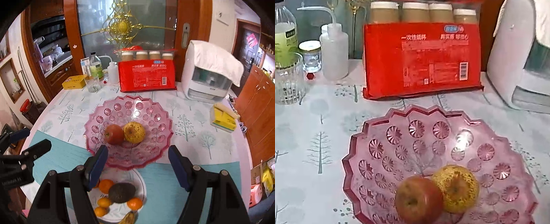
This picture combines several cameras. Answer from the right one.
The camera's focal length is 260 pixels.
The distance between the lens and the spot at (380, 91) is 52.4 cm.
The yellow pear seen at (456, 189) appears at a camera distance of 34.0 cm.
From where the picture was taken, the white appliance seen at (544, 51) is about 52.6 cm away.
Relative to the camera, the red apple seen at (418, 200) sits at a depth of 30.6 cm.
From the camera's viewpoint, the farther of the spot at (423, 215) and the spot at (406, 82) is the spot at (406, 82).
Between the spot at (298, 166) and the spot at (496, 127), the greater distance from the camera belongs to the spot at (496, 127).
The 3D distance between the white appliance seen at (544, 51) and the yellow pear seen at (456, 189) comes to 38.8 cm.
From the lens, the spot at (464, 129) is about 44.4 cm away.
